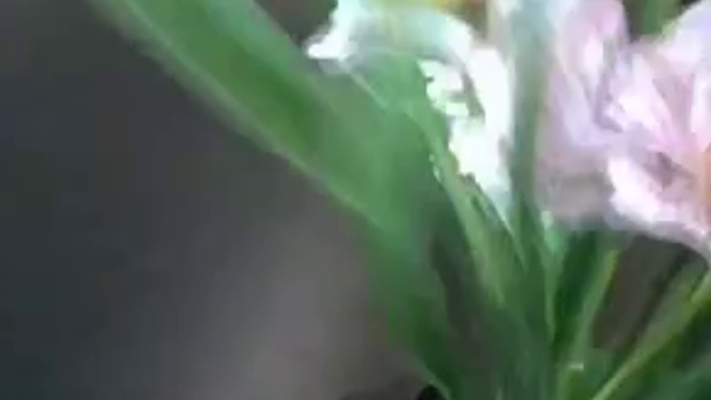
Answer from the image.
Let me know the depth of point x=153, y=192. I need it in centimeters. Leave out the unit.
38.2
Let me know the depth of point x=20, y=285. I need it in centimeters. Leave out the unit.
34.2
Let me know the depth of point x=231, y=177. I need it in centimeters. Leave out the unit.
39.7
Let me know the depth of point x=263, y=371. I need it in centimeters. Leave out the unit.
34.1
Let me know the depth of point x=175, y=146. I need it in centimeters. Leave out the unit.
40.0
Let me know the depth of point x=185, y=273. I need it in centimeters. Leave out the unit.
36.0
